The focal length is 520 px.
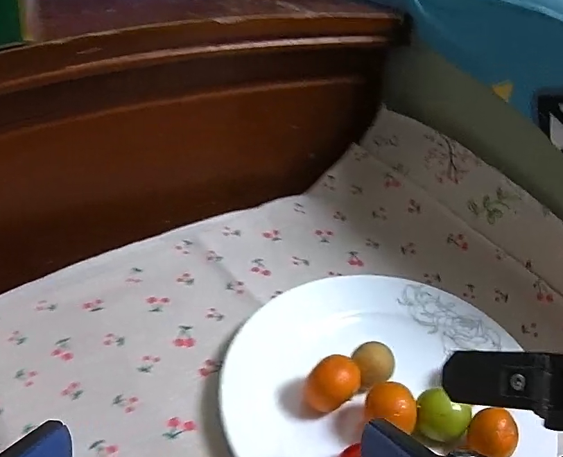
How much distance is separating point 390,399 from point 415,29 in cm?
32.1

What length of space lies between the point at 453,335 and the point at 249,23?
26.0 cm

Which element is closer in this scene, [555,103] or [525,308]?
[555,103]

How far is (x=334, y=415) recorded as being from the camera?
277 millimetres

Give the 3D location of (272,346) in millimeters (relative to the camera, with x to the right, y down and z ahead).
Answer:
(-5, 71, 307)

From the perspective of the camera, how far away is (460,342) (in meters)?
0.33

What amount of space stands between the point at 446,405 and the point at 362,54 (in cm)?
30.8

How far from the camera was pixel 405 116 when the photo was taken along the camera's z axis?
0.44 m

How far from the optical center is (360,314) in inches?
13.53

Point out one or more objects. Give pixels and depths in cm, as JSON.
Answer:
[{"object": "dark wooden cabinet", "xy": [106, 150], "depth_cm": 36.7}, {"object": "plate", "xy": [286, 337], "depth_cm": 31.6}]

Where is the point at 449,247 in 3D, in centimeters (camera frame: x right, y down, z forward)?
(13.4, 1.2, 39.9)

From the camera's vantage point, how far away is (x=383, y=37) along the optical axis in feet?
1.39

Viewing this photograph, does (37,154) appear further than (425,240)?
No

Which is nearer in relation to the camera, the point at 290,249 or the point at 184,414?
the point at 184,414

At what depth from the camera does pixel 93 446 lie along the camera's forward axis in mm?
244

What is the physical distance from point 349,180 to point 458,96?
12.4cm

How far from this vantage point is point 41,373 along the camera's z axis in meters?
0.28

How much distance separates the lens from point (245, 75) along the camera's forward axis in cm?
39.4
